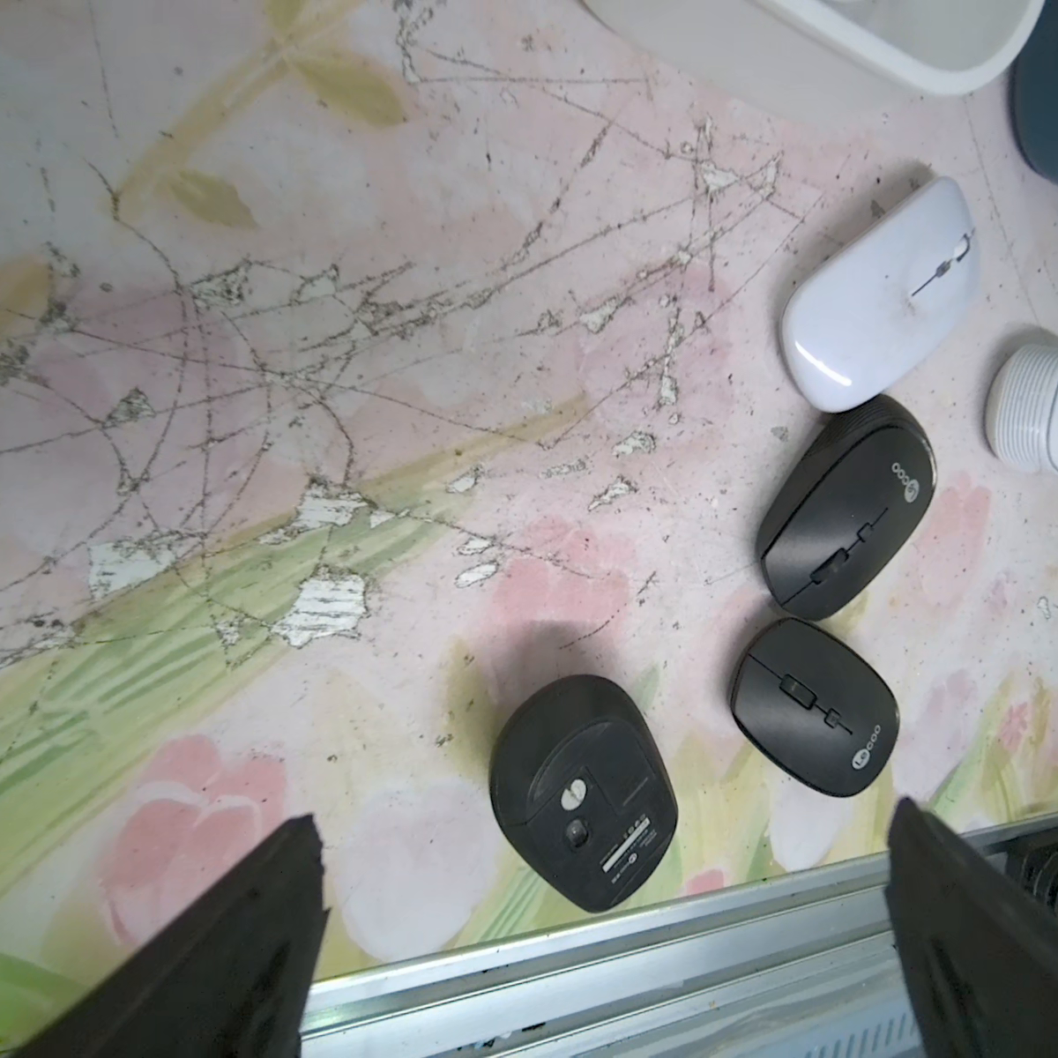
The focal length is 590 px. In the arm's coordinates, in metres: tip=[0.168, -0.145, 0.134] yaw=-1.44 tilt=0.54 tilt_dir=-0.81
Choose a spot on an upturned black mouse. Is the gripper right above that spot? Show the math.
Upturned black mouse: pixel (581, 797)
Where the gripper would land: (451, 617)
Gap right in the picture ≈ 0.035 m
Gap up in the picture ≈ -0.056 m
Picture right, in the arm's axes = (cos(yaw), sin(yaw)) = (cos(-1.44), sin(-1.44)) = (0.130, -0.991)
Picture up, in the arm's axes = (-sin(yaw), cos(yaw)) = (0.991, 0.130)
Move = gap right × picture right + gap up × picture up = 0.035 × (0.130, -0.991) + (-0.056) × (0.991, 0.130) = (-0.051, -0.042) m
New position = tip + move = (0.168, -0.145) + (-0.051, -0.042) = (0.117, -0.187) m
Distance to move = √((-0.051)² + (-0.042)²) = 0.066 m
Lined up (within 0.02 m)? 0.066 ≥ 0.02, so no
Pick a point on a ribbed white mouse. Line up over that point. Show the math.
Ribbed white mouse: pixel (1048, 408)
Where the gripper would land: (451, 617)
Gap right in the picture ≈ 0.279 m
Gap up in the picture ≈ 0.066 m
Picture right, in the arm's axes = (cos(yaw), sin(yaw)) = (cos(-1.44), sin(-1.44)) = (0.130, -0.991)
Picture up, in the arm's axes = (-sin(yaw), cos(yaw)) = (0.991, 0.130)
Move = gap right × picture right + gap up × picture up = 0.279 × (0.130, -0.991) + 0.066 × (0.991, 0.130) = (0.102, -0.268) m
New position = tip + move = (0.168, -0.145) + (0.102, -0.268) = (0.270, -0.413) m
Distance to move = √(0.102² + (-0.268)²) = 0.287 m
Lined up before moving (within 0.02 m)? 0.287 ≥ 0.02, so no
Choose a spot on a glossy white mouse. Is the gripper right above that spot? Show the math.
Glossy white mouse: pixel (877, 292)
Where the gripper would land: (451, 617)
Gap right in the picture ≈ 0.165 m
Gap up in the picture ≈ 0.108 m
Picture right, in the arm's axes = (cos(yaw), sin(yaw)) = (cos(-1.44), sin(-1.44)) = (0.130, -0.991)
Picture up, in the arm's axes = (-sin(yaw), cos(yaw)) = (0.991, 0.130)
Move = gap right × picture right + gap up × picture up = 0.165 × (0.130, -0.991) + 0.108 × (0.991, 0.130) = (0.128, -0.149) m
New position = tip + move = (0.168, -0.145) + (0.128, -0.149) = (0.296, -0.294) m
Distance to move = √(0.128² + (-0.149)²) = 0.196 m
Lined up (within 0.02 m)? 0.196 ≥ 0.02, so no
